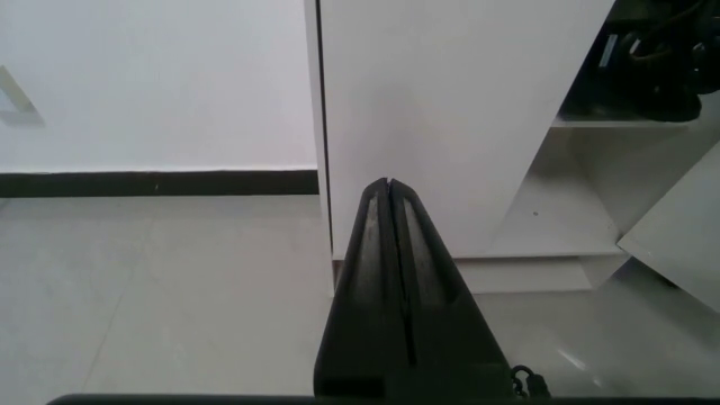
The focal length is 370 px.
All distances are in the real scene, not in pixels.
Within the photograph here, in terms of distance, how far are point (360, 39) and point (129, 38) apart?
0.39 meters

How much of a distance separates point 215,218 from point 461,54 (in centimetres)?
51.7

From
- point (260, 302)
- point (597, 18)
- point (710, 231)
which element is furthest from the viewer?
point (260, 302)

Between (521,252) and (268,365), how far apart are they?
38.8 cm

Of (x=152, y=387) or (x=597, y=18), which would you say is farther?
(x=152, y=387)

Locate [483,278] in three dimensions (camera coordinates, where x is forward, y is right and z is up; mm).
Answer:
(596, 204, -119)

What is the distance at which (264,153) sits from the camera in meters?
0.62

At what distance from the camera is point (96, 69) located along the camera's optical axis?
1.666 ft

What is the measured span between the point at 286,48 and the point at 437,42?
291 millimetres

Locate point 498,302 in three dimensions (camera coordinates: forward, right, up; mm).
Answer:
(592, 229, -157)

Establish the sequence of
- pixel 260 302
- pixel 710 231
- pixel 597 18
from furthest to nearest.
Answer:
pixel 260 302, pixel 710 231, pixel 597 18

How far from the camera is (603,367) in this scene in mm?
533

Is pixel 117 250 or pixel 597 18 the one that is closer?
pixel 597 18

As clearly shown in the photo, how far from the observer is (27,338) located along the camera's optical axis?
52.1 centimetres

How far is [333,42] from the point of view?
0.27 m

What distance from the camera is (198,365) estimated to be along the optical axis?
506mm

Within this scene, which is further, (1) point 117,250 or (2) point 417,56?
(1) point 117,250

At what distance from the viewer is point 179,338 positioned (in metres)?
0.53

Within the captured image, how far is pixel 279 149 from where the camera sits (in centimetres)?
61.7

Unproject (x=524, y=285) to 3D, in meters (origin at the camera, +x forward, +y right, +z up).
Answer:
(0.598, 0.274, -0.130)

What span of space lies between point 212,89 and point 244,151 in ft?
0.38

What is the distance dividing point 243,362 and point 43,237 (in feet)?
1.40

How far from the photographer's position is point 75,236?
0.62 m
